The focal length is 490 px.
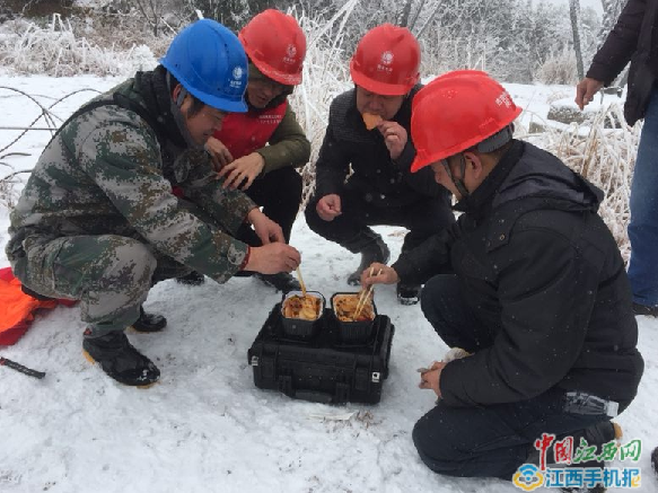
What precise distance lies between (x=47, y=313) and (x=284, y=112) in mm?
1612

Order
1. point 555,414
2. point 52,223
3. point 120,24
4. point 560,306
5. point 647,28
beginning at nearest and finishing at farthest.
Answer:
point 560,306
point 555,414
point 52,223
point 647,28
point 120,24

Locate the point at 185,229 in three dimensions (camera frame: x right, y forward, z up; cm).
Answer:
(-53, 183, 6)

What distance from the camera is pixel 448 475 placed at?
1708 mm

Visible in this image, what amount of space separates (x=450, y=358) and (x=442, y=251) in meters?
0.44

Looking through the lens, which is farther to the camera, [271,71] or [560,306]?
[271,71]

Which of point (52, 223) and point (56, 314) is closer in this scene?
point (52, 223)

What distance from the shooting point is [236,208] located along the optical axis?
94.8 inches

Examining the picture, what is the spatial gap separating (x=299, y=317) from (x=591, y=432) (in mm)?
1103

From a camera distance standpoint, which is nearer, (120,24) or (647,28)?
(647,28)

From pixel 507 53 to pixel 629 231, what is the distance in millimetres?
11899

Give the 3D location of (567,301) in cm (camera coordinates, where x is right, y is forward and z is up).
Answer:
(64, 133, -15)

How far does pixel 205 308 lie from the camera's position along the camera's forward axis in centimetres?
259

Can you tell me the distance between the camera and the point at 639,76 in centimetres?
238

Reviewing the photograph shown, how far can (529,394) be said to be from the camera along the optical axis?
1480 millimetres

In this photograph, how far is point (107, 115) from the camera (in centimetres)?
177

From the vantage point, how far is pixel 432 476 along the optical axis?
1710mm

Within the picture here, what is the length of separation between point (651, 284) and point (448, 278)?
1.29 metres

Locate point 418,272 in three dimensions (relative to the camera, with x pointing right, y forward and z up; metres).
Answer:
(0.38, 2.08, -0.11)

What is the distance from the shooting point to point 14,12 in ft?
30.9

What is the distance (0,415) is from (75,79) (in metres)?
5.71

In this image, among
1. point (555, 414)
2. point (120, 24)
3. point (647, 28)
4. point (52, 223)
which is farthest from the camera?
point (120, 24)

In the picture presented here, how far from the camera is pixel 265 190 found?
279 cm
